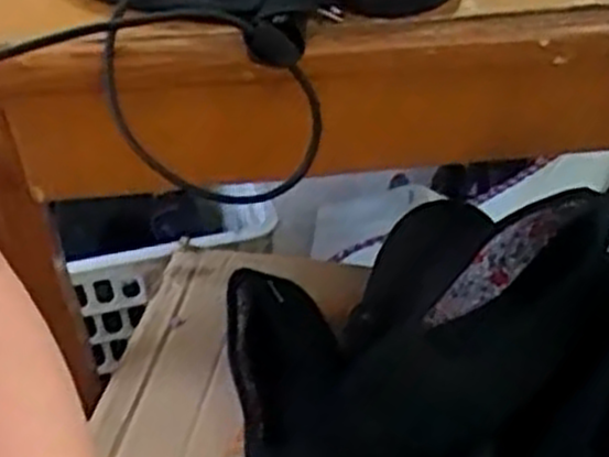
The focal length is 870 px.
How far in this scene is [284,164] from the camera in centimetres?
58.0

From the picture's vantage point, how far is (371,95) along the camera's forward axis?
0.565 meters

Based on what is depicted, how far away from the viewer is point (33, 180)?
59.6cm

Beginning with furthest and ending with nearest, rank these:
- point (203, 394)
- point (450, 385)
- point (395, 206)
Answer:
1. point (395, 206)
2. point (203, 394)
3. point (450, 385)

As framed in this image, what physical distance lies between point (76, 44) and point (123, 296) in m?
0.399

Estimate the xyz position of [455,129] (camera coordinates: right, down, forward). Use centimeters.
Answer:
(10.2, -6.6, 59.0)

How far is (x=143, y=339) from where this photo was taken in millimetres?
761

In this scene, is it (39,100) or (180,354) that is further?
(180,354)

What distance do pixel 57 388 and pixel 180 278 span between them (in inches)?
17.76

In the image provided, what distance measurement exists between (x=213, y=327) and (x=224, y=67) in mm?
310

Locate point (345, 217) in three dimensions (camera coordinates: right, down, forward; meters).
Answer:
(0.059, -0.014, 1.253)

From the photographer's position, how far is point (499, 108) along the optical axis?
0.575 metres

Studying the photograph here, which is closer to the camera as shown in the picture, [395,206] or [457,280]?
[457,280]

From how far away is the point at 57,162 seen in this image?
592mm

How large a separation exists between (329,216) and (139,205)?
14.29 inches

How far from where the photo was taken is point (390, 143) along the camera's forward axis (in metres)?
0.599

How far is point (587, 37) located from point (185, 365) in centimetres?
39.0

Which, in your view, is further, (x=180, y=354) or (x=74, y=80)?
(x=180, y=354)

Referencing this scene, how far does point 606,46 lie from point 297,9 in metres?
0.198

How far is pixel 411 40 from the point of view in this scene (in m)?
0.544

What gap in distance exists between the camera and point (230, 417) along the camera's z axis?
65.5 cm

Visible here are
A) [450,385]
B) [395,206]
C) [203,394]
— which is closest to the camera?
[450,385]

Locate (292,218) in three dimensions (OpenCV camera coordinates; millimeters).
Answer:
(-16, -13, 1309)
